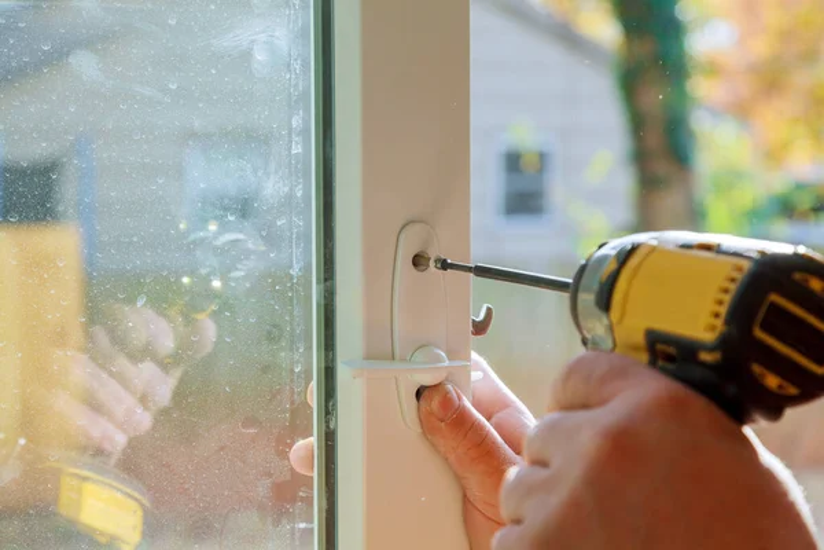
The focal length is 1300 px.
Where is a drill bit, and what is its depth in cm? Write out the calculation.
Pixel: (507, 275)
Endpoints: (433, 263), (570, 286)
Apparent span = sqrt((570 - 433)^2 + (286 - 263)^2) = 139 px
Actual span ≈ 7.0 cm
Distance = focal length * actual span / apparent span = 1300 * 7.0 / 139 = 65.5 cm
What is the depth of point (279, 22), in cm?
69.7
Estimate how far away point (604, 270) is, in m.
0.561
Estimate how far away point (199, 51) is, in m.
0.679
